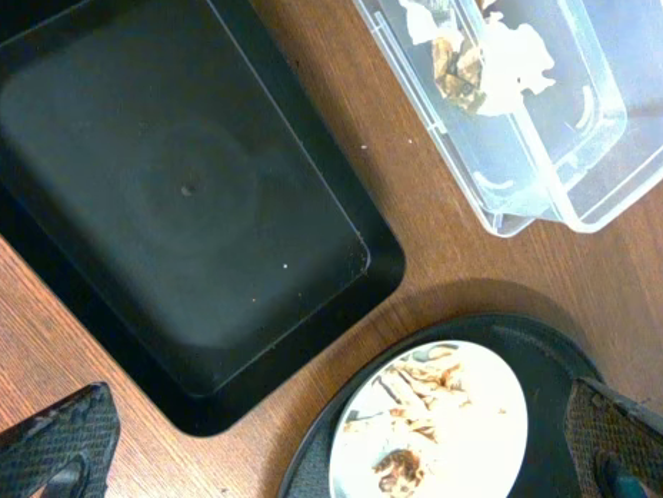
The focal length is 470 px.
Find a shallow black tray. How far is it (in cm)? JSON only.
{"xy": [97, 99], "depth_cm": 27.9}
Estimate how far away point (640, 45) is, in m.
0.384
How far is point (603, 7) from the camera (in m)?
0.392
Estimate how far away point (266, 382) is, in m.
0.312
